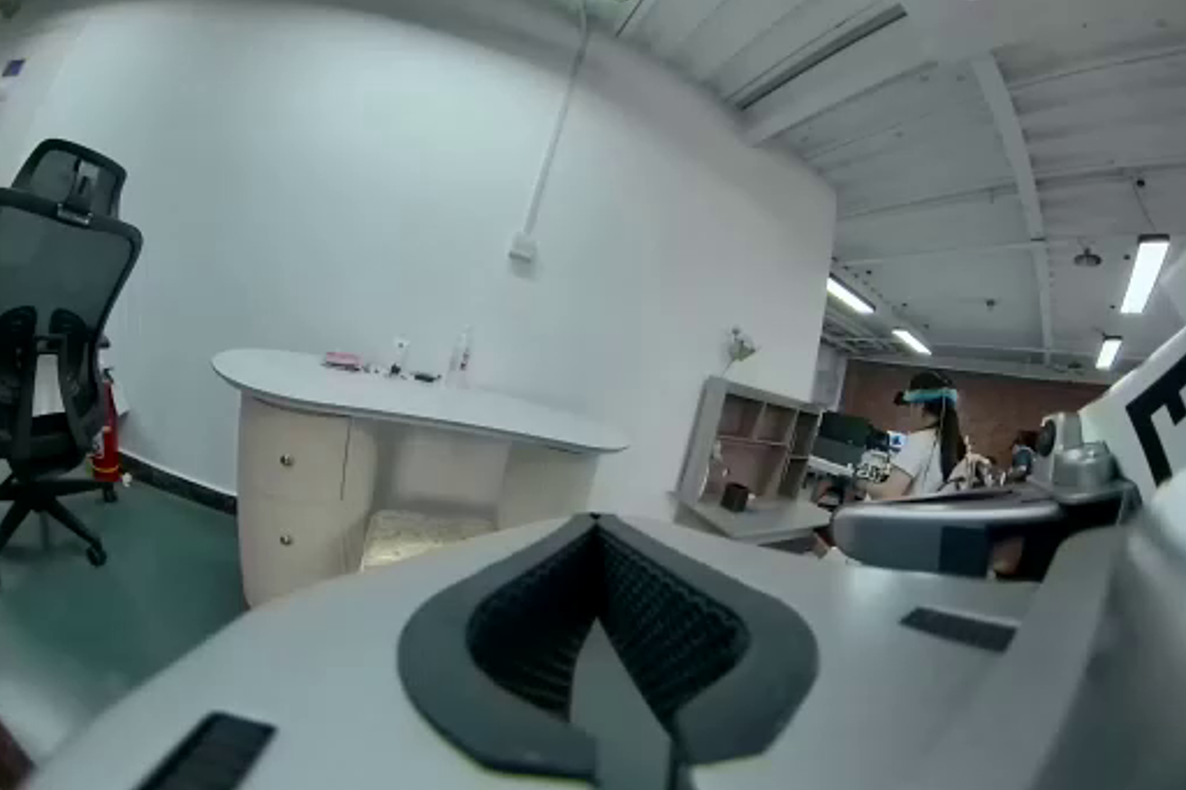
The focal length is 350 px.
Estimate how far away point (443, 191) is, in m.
1.203
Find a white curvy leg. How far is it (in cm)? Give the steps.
Pixel: (547, 483)
Opposite edges: (503, 484), (586, 497)
Size in the image = √((586 - 503)² + (497 - 484)²) = 84 px
Real size ≈ 25.1 cm
Distance = focal length · real size / size in the image = 350 · 25.1 / 84 = 104.6 cm
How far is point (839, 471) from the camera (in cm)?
318.2
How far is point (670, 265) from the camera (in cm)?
158.3
